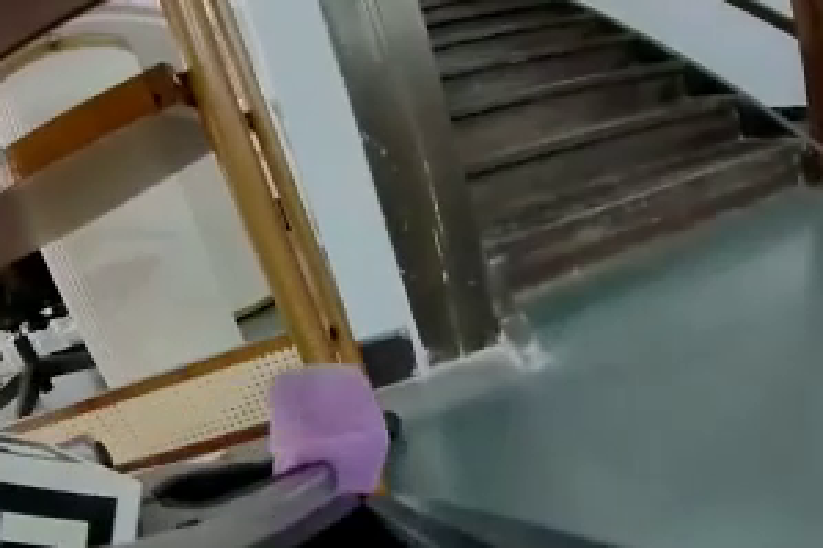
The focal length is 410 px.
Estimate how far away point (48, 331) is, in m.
1.097
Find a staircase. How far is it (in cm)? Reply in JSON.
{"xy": [639, 147], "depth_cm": 101.7}
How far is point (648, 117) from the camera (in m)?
0.983
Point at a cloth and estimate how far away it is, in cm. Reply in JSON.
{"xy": [328, 422], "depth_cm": 23.2}
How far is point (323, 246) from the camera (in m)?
0.620
